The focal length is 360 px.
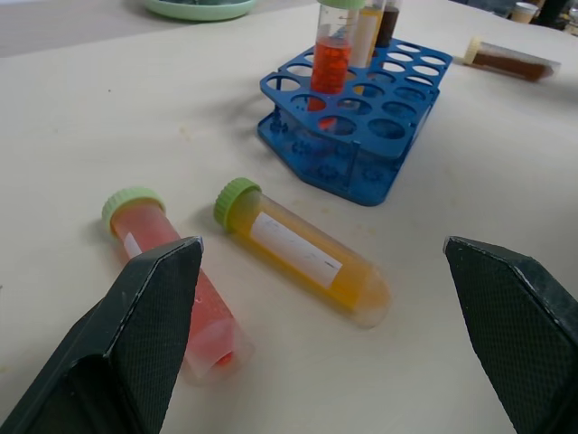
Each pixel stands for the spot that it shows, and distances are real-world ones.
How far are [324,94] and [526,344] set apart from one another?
0.255 meters

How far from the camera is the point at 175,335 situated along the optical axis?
8.0cm

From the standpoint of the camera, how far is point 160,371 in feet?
0.231

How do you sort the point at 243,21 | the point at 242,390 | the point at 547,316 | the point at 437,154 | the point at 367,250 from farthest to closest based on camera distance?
1. the point at 243,21
2. the point at 437,154
3. the point at 367,250
4. the point at 242,390
5. the point at 547,316

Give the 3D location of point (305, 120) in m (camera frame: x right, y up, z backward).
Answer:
(0.011, 0.069, -0.255)

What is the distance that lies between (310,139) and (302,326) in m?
0.151

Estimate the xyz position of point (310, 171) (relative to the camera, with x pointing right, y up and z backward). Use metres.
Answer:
(0.015, 0.034, -0.265)

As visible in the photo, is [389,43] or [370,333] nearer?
[370,333]

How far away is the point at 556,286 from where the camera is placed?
6.7 cm

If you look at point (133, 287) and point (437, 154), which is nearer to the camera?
point (133, 287)

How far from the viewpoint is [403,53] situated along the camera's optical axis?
14.55 inches

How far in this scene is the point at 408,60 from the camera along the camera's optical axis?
0.414 metres

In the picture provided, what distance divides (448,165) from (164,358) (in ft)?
0.937

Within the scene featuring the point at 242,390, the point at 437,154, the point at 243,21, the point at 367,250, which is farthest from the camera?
the point at 243,21

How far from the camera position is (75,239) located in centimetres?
20.4

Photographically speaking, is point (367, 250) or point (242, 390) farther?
point (367, 250)

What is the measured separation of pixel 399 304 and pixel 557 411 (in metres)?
0.134

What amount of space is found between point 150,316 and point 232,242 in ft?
0.491

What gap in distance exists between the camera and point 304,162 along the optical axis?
0.270m

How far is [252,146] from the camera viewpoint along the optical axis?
0.296 m

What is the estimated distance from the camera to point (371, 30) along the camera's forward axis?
0.316 m

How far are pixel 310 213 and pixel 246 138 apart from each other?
10.3cm

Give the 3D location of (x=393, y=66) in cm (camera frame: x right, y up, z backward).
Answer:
(12.2, 17.8, -41.6)
